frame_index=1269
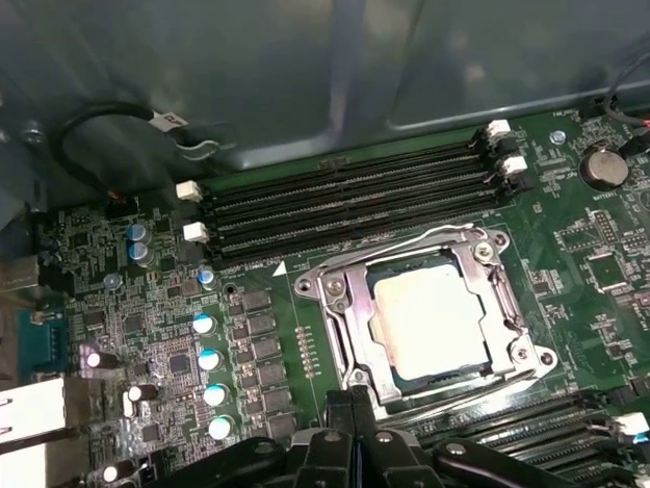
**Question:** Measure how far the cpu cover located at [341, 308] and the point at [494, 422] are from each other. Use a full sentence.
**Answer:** As the crow flies, the cpu cover located at [341, 308] to the point at [494, 422] is 7.7 centimeters.

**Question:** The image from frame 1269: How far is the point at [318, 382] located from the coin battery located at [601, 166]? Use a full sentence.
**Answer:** As the crow flies, the point at [318, 382] to the coin battery located at [601, 166] is 17.2 centimeters.

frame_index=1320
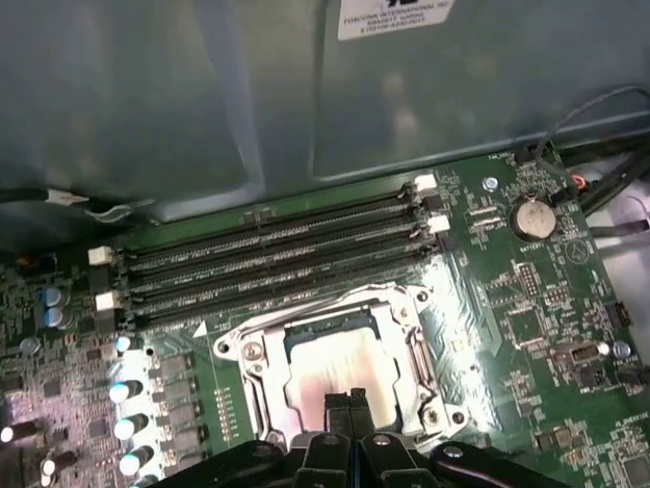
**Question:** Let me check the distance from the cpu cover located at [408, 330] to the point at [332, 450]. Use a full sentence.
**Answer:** The Euclidean distance from the cpu cover located at [408, 330] to the point at [332, 450] measures 9.2 centimeters.

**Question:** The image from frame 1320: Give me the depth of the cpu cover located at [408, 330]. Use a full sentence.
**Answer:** The distance between the lens and the cpu cover located at [408, 330] is 18.6 centimeters.

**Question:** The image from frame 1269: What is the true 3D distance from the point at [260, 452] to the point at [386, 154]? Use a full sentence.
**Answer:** The real-world distance between the point at [260, 452] and the point at [386, 154] is approximately 15.0 centimeters.

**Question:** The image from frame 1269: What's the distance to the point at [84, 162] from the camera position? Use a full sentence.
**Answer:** The camera's distance to the point at [84, 162] comes out to 16.5 centimeters.

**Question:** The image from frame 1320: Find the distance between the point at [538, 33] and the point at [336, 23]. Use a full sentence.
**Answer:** The distance from the point at [538, 33] to the point at [336, 23] is 6.9 centimeters.

